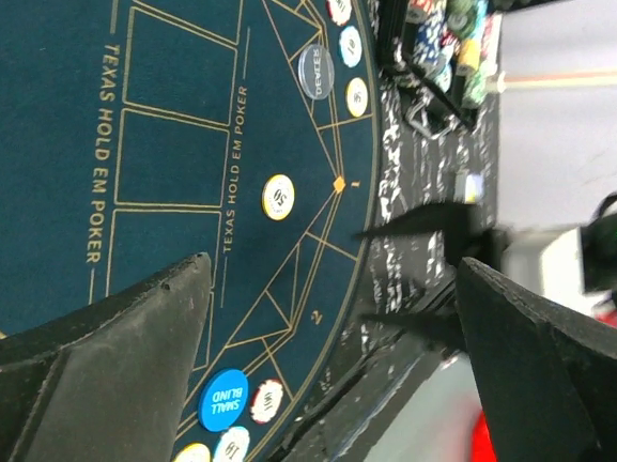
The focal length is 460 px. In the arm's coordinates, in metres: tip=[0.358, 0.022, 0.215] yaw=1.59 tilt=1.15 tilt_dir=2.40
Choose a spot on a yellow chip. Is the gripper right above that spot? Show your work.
Yellow chip: pixel (278, 195)
Spot straight below the gripper: (44, 212)
Gap right in the picture ≈ 0.192 m
Gap up in the picture ≈ -0.010 m (measured parallel to the ground, though from here the point appears above the landing spot)
Picture right, in the arm's axes = (cos(yaw), sin(yaw)) = (cos(1.59), sin(1.59)) = (-0.019, 1.000)
Picture up, in the arm's axes = (-sin(yaw), cos(yaw)) = (-1.000, -0.019)
Move = gap right × picture right + gap up × picture up = 0.192 × (-0.019, 1.000) + (-0.010) × (-1.000, -0.019) = (0.006, 0.192) m
Target = tip + move = (0.358, 0.022) + (0.006, 0.192) = (0.364, 0.214) m
Length of the move = √(0.006² + 0.192²) = 0.192 m
Lined up (within 0.02 m)? 0.192 ≥ 0.02, so no
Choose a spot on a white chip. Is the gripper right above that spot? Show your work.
White chip: pixel (268, 395)
Spot straight below the gripper: (44, 212)
Gap right in the picture ≈ 0.176 m
Gap up in the picture ≈ -0.195 m
Picture right, in the arm's axes = (cos(yaw), sin(yaw)) = (cos(1.59), sin(1.59)) = (-0.019, 1.000)
Picture up, in the arm's axes = (-sin(yaw), cos(yaw)) = (-1.000, -0.019)
Move = gap right × picture right + gap up × picture up = 0.176 × (-0.019, 1.000) + (-0.195) × (-1.000, -0.019) = (0.192, 0.180) m
Target = tip + move = (0.358, 0.022) + (0.192, 0.180) = (0.550, 0.202) m
Length of the move = √(0.192² + 0.180²) = 0.263 m
Lined up (within 0.02 m)? 0.263 ≥ 0.02, so no
